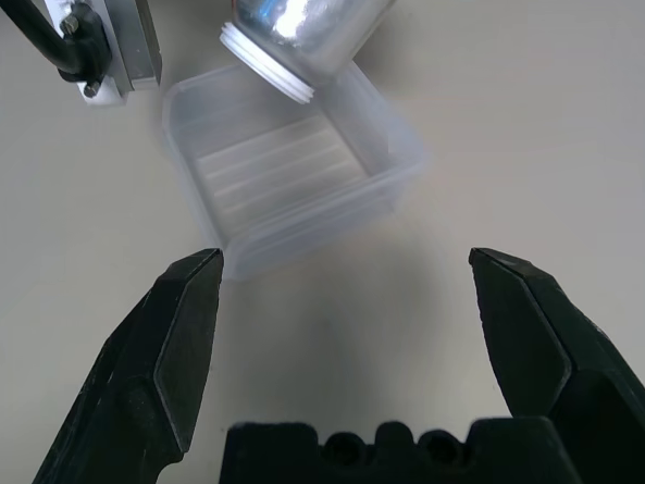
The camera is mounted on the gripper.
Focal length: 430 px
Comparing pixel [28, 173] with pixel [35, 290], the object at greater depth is pixel [28, 173].
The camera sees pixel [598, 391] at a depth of 75 millimeters.
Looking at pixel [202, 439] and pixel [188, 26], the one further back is pixel [188, 26].
